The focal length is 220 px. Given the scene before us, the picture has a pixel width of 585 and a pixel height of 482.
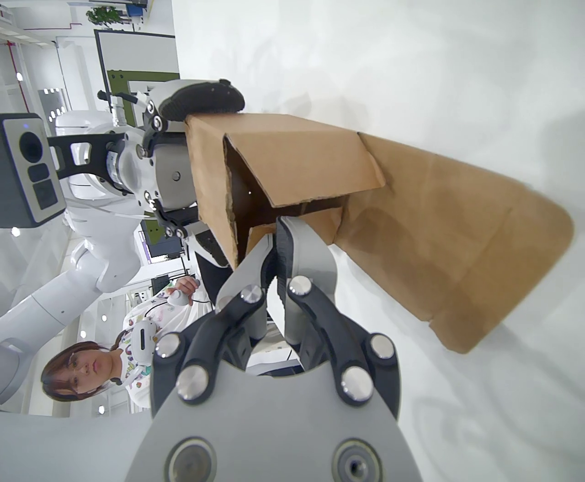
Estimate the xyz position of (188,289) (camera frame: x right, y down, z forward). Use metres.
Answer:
(-0.342, 0.210, 0.734)

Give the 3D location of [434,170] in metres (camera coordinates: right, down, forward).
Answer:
(0.066, -0.026, 0.094)

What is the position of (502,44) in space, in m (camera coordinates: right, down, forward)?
(0.072, -0.062, 0.063)

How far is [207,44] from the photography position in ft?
0.954

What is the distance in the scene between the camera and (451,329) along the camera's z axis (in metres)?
0.104

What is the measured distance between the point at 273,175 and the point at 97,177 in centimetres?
21.6

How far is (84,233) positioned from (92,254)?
89mm

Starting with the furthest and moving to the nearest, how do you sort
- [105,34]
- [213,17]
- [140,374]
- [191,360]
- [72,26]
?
[72,26], [105,34], [140,374], [213,17], [191,360]

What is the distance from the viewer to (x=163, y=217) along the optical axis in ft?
0.631

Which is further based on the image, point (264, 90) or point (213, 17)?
point (213, 17)

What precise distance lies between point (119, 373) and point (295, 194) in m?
1.016

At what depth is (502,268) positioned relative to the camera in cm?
8.0

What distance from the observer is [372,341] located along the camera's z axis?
68 mm

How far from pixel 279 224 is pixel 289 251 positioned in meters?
0.019

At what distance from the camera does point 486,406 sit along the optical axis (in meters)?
0.094

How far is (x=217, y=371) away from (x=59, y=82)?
7.127 metres

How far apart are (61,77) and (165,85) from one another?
22.906 ft

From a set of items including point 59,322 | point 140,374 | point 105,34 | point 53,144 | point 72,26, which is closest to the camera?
point 53,144

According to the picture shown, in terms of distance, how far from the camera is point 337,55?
0.123 metres

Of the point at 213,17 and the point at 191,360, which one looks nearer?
the point at 191,360

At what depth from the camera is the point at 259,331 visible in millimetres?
85

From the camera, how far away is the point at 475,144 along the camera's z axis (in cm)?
7.9

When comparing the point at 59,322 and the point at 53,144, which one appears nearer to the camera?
the point at 53,144
